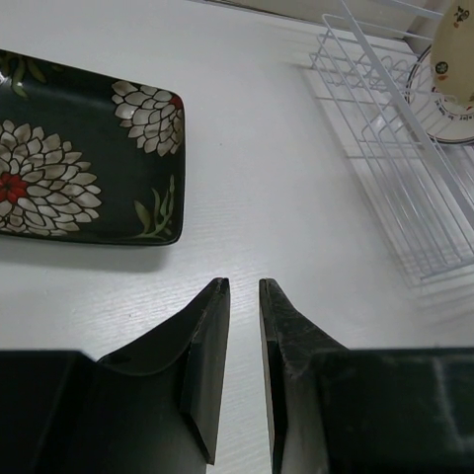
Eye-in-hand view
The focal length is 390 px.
Right or left: which way to slide the gripper toward the black flowered plate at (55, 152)?
Confirmed: left.

Please estimate how far the black flowered plate lies ahead of the gripper tips along its pointing axis.
The black flowered plate: 7.6 inches.

